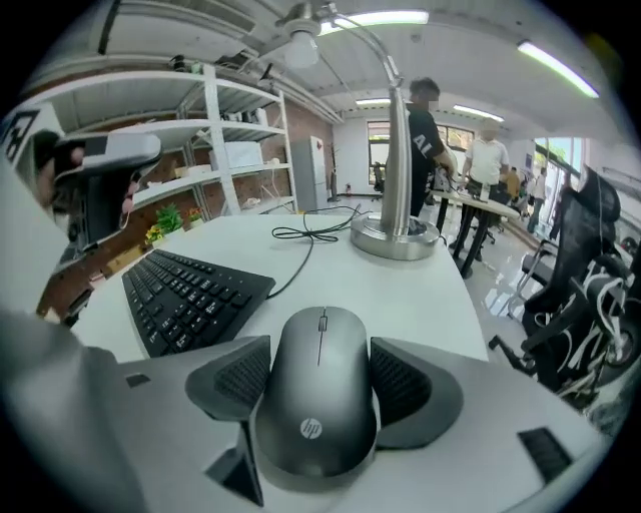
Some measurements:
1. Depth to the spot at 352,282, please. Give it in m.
0.19 m.
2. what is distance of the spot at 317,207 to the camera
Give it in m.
2.98 m.
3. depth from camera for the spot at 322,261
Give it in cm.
23 cm.
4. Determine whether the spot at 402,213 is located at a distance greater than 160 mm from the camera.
Yes.
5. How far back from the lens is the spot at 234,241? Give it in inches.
13 in.
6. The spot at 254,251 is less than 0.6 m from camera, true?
Yes.
